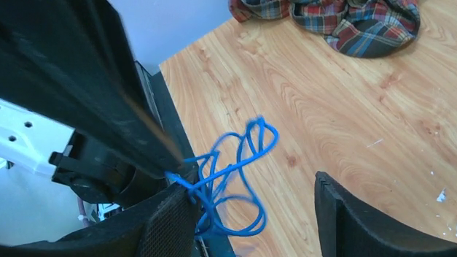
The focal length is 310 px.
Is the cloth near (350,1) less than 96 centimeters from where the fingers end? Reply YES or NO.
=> YES
